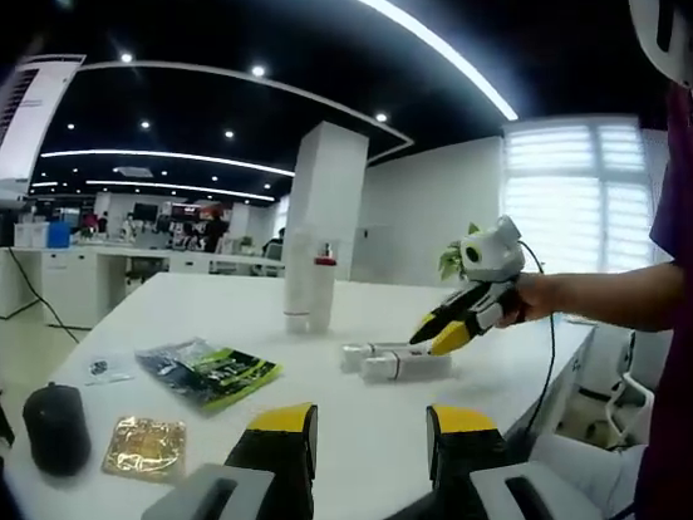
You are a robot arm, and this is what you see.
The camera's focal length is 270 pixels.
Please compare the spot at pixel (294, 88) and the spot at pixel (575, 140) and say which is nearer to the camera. The spot at pixel (575, 140).
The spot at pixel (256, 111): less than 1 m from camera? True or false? False.
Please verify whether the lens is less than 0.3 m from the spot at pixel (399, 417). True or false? True.
